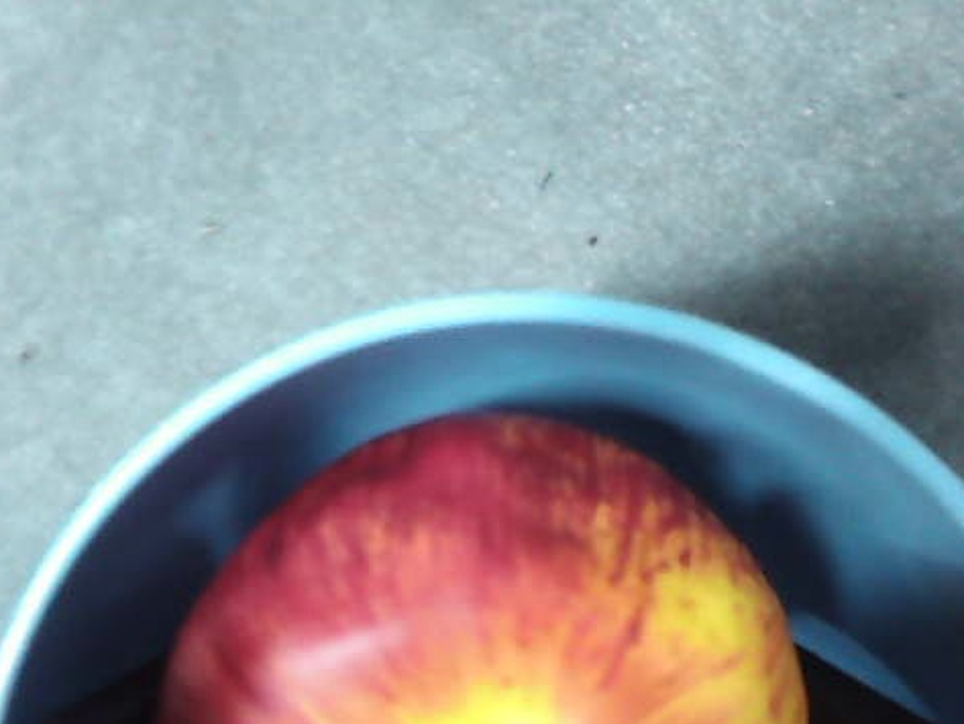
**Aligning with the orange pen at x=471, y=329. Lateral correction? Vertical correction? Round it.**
not in view

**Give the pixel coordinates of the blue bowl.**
x=429, y=357

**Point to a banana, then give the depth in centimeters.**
banana not visible

